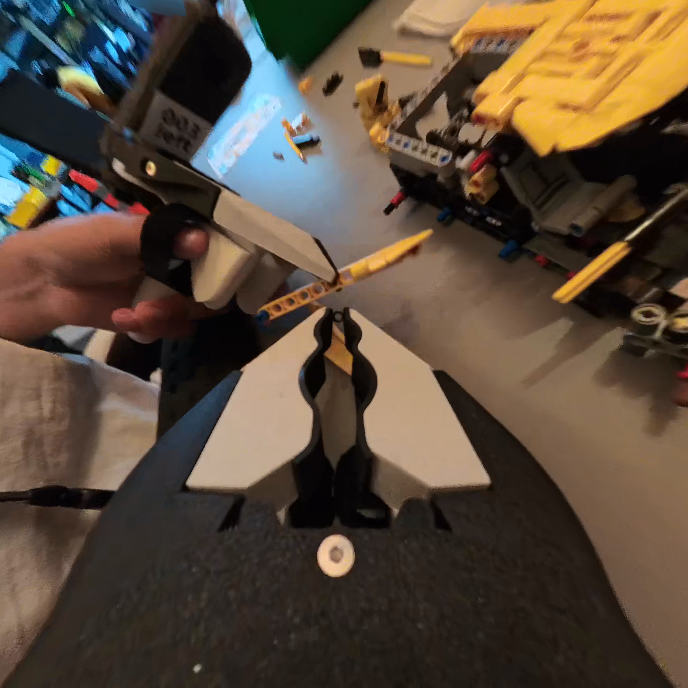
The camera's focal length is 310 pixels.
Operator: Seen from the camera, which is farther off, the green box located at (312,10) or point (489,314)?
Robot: The green box located at (312,10)
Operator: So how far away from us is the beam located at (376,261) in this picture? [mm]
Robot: 138 mm
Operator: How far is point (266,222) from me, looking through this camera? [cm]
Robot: 14.2 cm
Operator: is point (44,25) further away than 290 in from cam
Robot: No
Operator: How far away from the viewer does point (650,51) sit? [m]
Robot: 0.088 m
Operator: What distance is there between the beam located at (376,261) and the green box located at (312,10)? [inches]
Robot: 17.8 in
